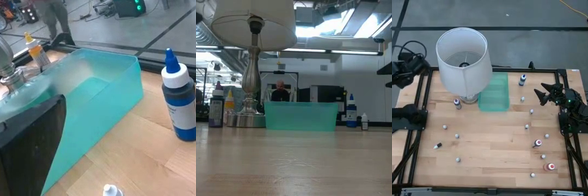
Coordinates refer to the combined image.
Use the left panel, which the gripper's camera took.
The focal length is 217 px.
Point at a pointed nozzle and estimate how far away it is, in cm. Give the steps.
Position in the image: (172, 63)
Edge pixels: (171, 50), (173, 72)
Size in pixels = sqrt((173 - 171)**2 + (72 - 50)**2) = 22 px
Actual size ~ 2.3 cm
Distance = focal length * actual size / size in pixels = 217 * 2.3 / 22 = 22.7 cm
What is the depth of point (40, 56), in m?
0.564
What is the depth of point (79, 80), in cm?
47.6
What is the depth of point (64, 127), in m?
0.267
